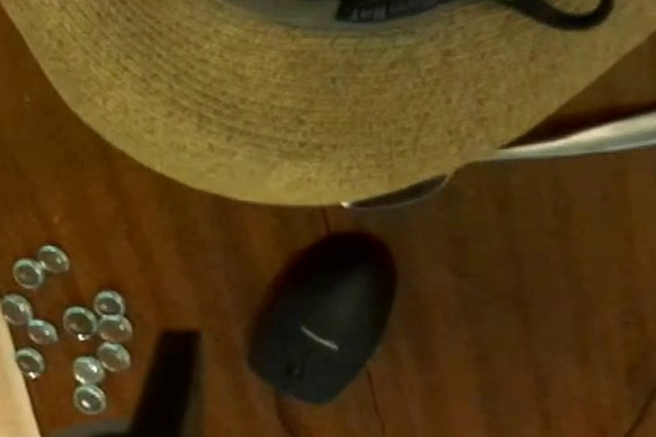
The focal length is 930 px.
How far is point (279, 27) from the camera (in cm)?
33.9
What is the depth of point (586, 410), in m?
0.515
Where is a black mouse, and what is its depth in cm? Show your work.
Pixel: (325, 321)
Edge pixels: (284, 397), (366, 233)
Size in pixels = sqrt((366 - 284)^2 + (397 - 233)^2) = 183 px
Real size: about 10.5 cm
Depth = focal length * real size / size in pixels = 930 * 10.5 / 183 = 53.4 cm
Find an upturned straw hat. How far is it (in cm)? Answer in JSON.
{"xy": [266, 111], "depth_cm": 34.3}
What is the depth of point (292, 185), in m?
0.348
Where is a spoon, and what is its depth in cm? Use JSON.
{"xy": [647, 124], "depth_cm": 43.1}
